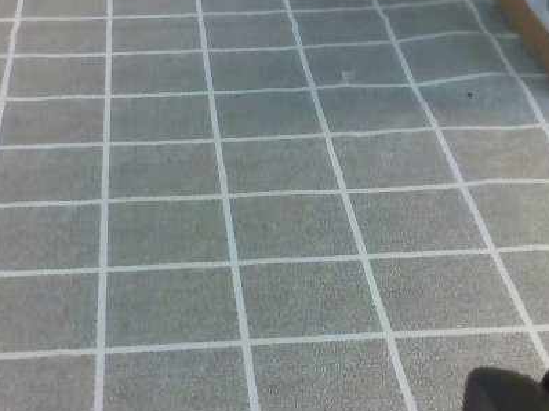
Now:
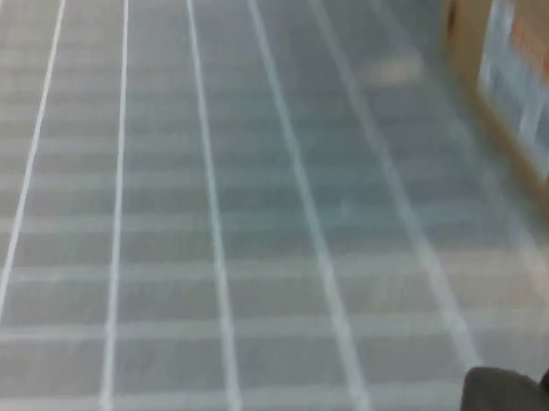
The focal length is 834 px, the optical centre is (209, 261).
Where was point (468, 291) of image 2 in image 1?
[473, 161]
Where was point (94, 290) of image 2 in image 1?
[85, 164]
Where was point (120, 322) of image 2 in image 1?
[113, 195]
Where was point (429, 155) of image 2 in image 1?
[435, 24]
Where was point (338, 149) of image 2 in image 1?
[339, 19]
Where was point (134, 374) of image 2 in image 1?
[129, 247]
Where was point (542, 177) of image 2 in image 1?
out of view
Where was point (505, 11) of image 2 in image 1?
out of view
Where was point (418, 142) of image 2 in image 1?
[423, 12]
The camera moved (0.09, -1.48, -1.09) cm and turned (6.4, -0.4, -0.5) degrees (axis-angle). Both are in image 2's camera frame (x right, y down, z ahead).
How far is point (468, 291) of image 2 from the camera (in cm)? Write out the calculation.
Match in image 1: (473, 161)
Lens distortion: small
Without the rotation = (473, 161) rotated by (-6.4, 0.4, 0.5) degrees = (478, 257)
Parallax in y = 257 - 291 = -34 px
Pixels from centre = 257 - 261 = -4 px
Depth = (focal length * move down - pixels from centre * move ahead) / parallax = (834 * (-1.48) - (-4) * (-1.09)) / (-34) = (-1234.32 - 4.36) / (-34) = -1238.68 / (-34) = 36.4 cm
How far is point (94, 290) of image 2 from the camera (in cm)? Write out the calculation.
Match in image 1: (85, 164)
Lens distortion: small
Without the rotation = (85, 164) rotated by (-6.4, 0.4, 0.5) degrees = (92, 257)
Parallax in y = 257 - 290 = -33 px
Pixels from centre = 257 - 261 = -4 px
Depth = (focal length * move down - pixels from centre * move ahead) / parallax = (834 * (-1.48) - (-4) * (-1.09)) / (-33) = (-1234.32 - 4.36) / (-33) = -1238.68 / (-33) = 37.5 cm
